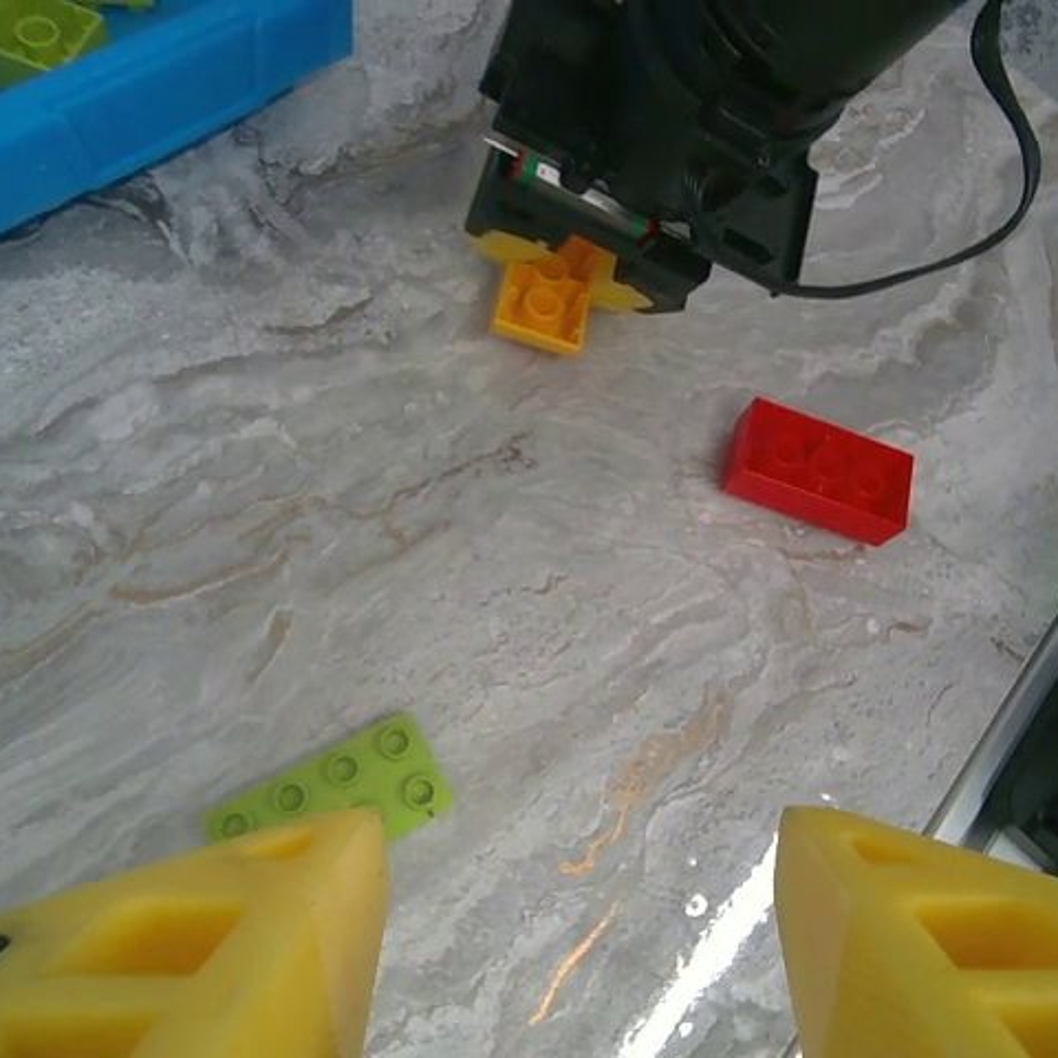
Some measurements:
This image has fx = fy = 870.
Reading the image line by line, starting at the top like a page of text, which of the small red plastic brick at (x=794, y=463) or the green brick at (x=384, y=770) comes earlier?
the small red plastic brick
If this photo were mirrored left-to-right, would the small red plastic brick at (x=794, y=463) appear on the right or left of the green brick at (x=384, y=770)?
left
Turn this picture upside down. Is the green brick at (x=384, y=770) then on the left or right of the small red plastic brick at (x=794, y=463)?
right
